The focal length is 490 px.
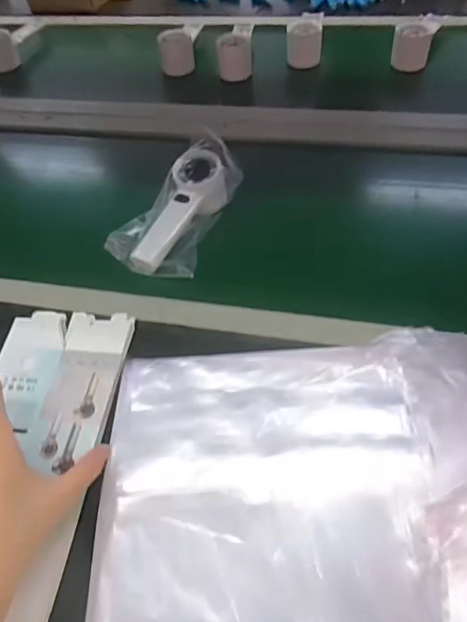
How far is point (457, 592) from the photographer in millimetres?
322

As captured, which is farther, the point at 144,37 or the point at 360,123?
the point at 144,37

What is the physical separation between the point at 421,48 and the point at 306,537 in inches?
29.08

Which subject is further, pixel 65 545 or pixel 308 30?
pixel 308 30

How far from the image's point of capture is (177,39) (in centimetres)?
80.2

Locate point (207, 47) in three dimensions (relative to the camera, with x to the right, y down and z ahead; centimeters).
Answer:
(-4.5, -45.5, 84.6)

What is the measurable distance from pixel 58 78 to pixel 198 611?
963 millimetres

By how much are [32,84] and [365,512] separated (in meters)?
0.953

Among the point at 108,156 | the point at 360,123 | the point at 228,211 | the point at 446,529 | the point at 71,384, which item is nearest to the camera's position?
the point at 446,529

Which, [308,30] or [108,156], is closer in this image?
[308,30]

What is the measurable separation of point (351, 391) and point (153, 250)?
10.52 inches

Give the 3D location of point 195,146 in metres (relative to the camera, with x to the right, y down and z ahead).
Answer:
(-0.045, -0.194, 0.579)

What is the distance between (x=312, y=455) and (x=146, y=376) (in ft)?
0.557

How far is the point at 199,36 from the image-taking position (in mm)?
868

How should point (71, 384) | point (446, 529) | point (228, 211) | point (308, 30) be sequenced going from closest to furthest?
point (446, 529), point (71, 384), point (228, 211), point (308, 30)

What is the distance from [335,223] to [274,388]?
224 mm

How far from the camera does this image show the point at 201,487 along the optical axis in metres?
0.359

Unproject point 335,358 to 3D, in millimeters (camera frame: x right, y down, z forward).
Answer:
(89, 41, 425)

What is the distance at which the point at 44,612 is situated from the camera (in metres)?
0.342

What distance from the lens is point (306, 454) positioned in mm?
365

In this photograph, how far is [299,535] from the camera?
0.338 m

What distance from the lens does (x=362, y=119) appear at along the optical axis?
644mm

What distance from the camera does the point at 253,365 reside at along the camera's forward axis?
1.441 feet
